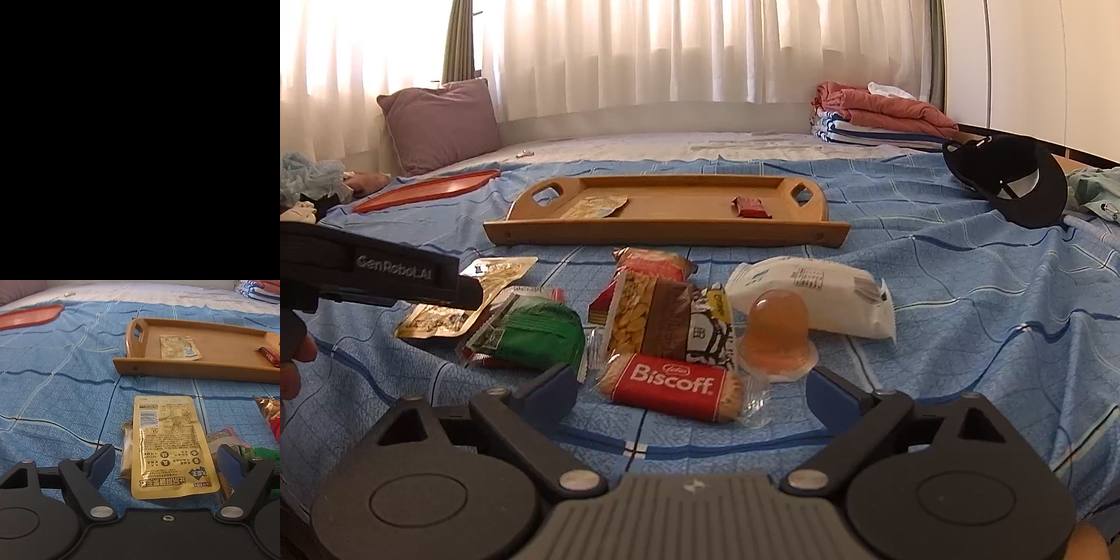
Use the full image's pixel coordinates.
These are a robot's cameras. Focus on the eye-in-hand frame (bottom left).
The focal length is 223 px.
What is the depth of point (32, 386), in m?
0.261
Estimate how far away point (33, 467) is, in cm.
8.1
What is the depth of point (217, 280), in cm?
152.0
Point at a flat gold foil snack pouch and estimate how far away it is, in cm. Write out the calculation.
Position in the image: (170, 445)
Opposite edges: (131, 448), (207, 443)
Apparent span = sqrt((207 - 131)^2 + (448 - 443)^2) = 76 px
Actual span: about 6.3 cm
Depth = focal length * actual span / apparent span = 223 * 6.3 / 76 = 18.5 cm
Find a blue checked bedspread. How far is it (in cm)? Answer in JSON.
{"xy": [20, 391], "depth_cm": 25.0}
